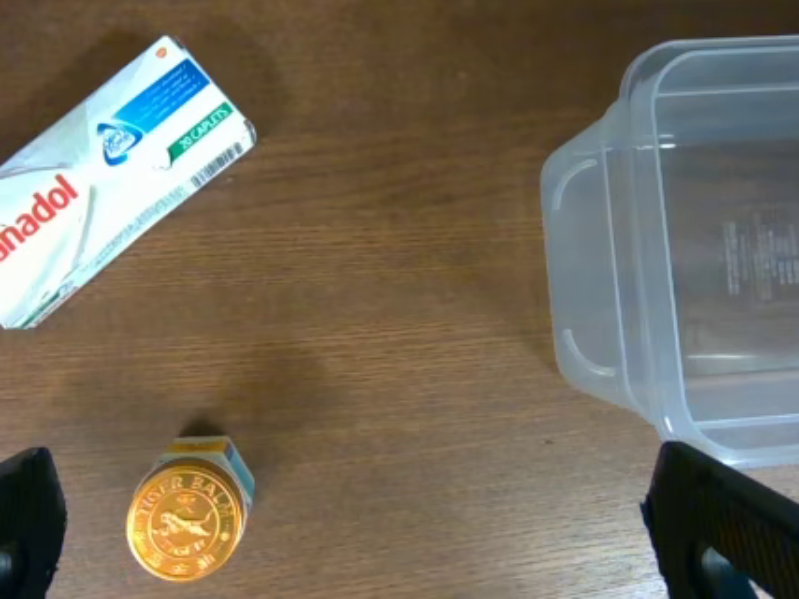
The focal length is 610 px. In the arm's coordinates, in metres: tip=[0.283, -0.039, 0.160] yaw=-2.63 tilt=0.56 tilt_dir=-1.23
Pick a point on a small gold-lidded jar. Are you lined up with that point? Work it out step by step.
Small gold-lidded jar: pixel (191, 506)
Going straight down, the gripper lands at: (318, 379)
Error right in the picture ≈ -0.044 m
Error up in the picture ≈ -0.037 m
Picture right, in the arm's axes = (cos(yaw), sin(yaw)) = (cos(-2.63), sin(-2.63)) = (-0.872, -0.490)
Picture up, in the arm's axes = (-sin(yaw), cos(yaw)) = (0.490, -0.872)
Move = error right × picture right + error up × picture up = -0.044 × (-0.872, -0.490) + (-0.037) × (0.490, -0.872) = (0.020, 0.054) m
New position = tip + move = (0.283, -0.039) + (0.020, 0.054) = (0.303, 0.015) m
Length of the move = √(0.020² + 0.054²) = 0.058 m
Lined up (within 0.02 m)? 0.058 ≥ 0.02, so no
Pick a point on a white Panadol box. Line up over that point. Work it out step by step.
White Panadol box: pixel (36, 227)
Going straight down, the gripper lands at: (318, 379)
Error right in the picture ≈ -0.107 m
Error up in the picture ≈ 0.059 m
Picture right, in the arm's axes = (cos(yaw), sin(yaw)) = (cos(-2.63), sin(-2.63)) = (-0.872, -0.490)
Picture up, in the arm's axes = (-sin(yaw), cos(yaw)) = (0.490, -0.872)
Move = error right × picture right + error up × picture up = -0.107 × (-0.872, -0.490) + 0.059 × (0.490, -0.872) = (0.122, 0.001) m
New position = tip + move = (0.283, -0.039) + (0.122, 0.001) = (0.405, -0.038) m
Length of the move = √(0.122² + 0.001²) = 0.122 m
Already lined up (within 0.02 m)? 0.122 ≥ 0.02, so no
